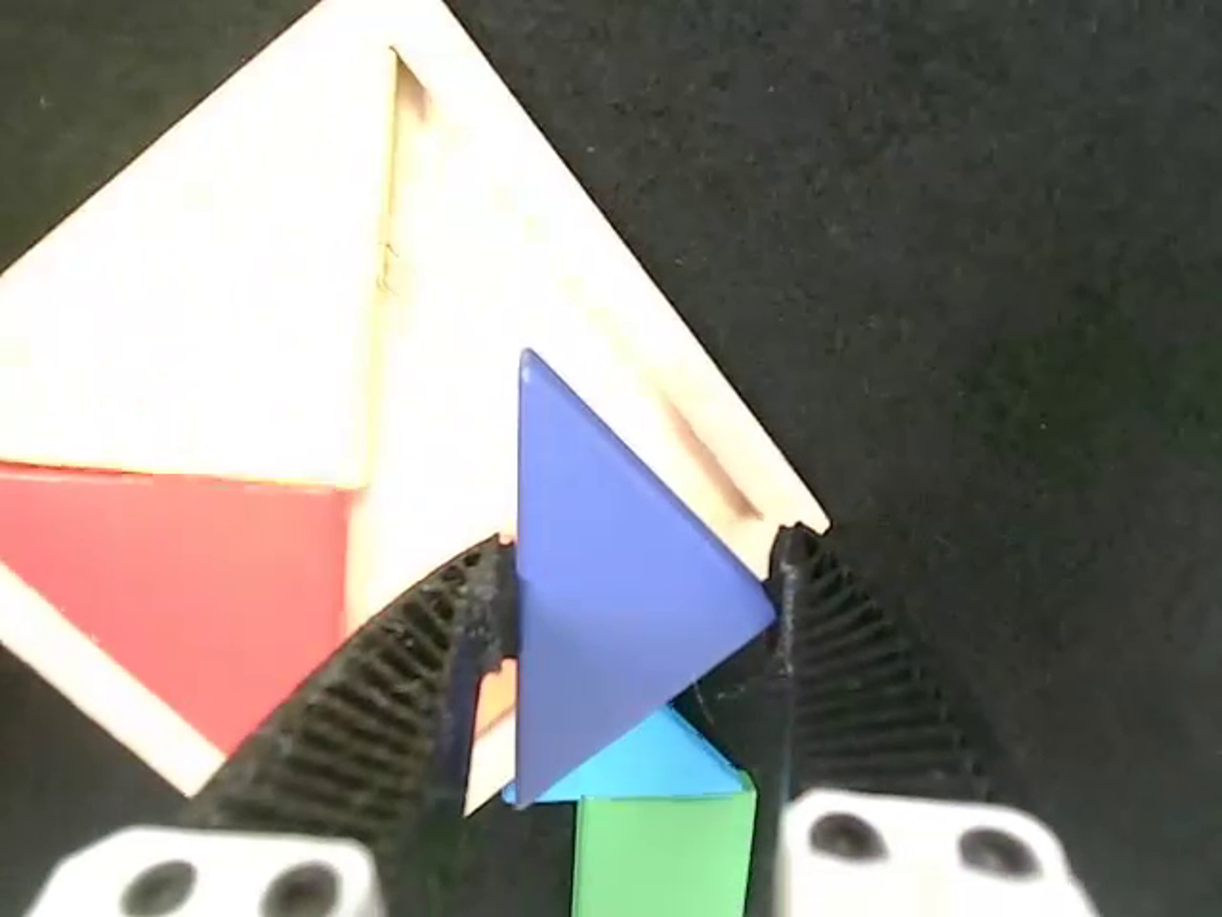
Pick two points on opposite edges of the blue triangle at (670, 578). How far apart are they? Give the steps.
Real size ≈ 3.4 cm
Edges: (518, 578), (753, 578)
Size in the image = 753 - 518 = 235 px
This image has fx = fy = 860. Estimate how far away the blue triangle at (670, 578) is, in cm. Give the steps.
Depth = focal length · real size / size in the image = 860 · 3.4 / 235 = 12.4 cm
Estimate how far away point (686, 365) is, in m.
0.156
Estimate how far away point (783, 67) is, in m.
0.149
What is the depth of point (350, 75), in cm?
13.5
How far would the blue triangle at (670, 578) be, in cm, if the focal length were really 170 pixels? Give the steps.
Depth = focal length · real size / size in the image = 170 · 3.4 / 235 = 2.5 cm
